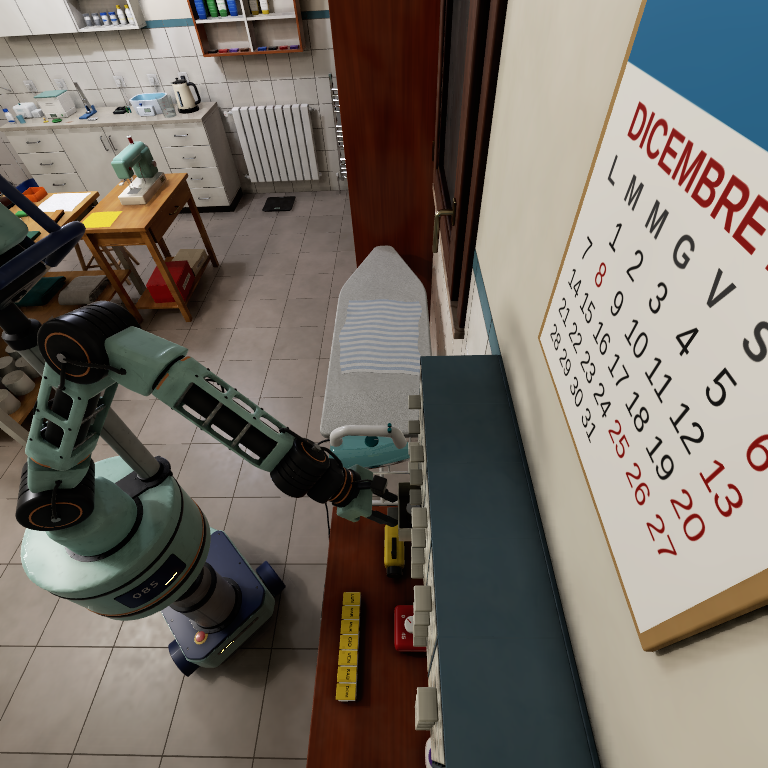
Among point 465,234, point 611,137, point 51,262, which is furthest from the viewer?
point 465,234

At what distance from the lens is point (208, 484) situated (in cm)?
221.0

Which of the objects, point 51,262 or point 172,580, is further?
point 172,580

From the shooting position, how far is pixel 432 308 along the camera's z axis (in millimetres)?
2260

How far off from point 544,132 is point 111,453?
8.685 ft

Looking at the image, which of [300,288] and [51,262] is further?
[300,288]

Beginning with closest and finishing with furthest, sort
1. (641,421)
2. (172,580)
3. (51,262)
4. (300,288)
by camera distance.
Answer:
(641,421)
(51,262)
(172,580)
(300,288)

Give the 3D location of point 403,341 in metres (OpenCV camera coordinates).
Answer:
(0.074, -0.161, 1.586)

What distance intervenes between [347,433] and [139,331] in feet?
2.08

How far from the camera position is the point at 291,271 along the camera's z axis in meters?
3.50

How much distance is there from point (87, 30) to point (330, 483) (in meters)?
4.67

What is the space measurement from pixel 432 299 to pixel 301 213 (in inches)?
99.92

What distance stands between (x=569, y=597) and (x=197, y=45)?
4.77 m

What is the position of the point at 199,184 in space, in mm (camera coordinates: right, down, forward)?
(-1768, -1911, 4005)

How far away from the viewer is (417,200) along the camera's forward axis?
1931 mm

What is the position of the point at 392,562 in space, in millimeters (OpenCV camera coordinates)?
(21, 441, 1033)

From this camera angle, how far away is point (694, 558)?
234 millimetres

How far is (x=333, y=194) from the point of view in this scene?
4423mm

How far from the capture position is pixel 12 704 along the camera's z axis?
1617 millimetres

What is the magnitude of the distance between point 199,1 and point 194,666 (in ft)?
14.62

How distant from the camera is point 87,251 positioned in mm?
3870

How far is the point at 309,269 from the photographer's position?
350.8 centimetres

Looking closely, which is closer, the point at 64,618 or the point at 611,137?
the point at 611,137
